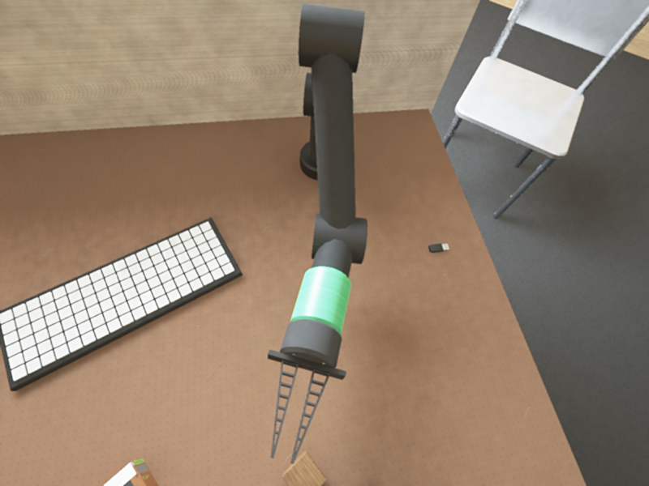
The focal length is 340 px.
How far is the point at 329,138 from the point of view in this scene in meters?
0.431

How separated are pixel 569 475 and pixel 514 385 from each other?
0.132 meters

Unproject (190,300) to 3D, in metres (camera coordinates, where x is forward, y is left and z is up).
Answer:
(0.567, 0.222, -0.095)

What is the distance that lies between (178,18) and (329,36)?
331mm

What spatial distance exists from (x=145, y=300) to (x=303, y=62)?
1.414ft

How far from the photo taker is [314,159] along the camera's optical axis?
0.682 meters

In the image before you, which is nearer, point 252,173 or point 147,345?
point 147,345

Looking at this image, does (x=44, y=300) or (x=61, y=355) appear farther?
(x=44, y=300)

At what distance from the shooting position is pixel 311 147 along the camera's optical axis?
66.3 centimetres

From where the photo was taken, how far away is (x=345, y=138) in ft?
1.422

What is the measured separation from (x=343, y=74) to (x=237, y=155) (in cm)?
37.7

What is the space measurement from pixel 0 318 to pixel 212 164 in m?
0.428

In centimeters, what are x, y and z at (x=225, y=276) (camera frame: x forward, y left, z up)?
(58.5, 16.8, -5.7)

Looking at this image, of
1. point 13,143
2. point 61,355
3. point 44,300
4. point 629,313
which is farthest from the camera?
point 629,313

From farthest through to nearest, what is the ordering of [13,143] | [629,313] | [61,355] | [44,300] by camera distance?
[629,313], [13,143], [44,300], [61,355]

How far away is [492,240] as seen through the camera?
1608mm

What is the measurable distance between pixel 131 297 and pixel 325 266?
0.341m

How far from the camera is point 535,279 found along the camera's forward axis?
1528 mm

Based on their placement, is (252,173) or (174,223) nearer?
(174,223)

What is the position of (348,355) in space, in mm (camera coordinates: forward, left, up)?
(553, -39, -182)

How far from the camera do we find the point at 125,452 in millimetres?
473

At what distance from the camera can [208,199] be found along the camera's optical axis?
67.0cm

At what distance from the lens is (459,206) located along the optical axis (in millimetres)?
705
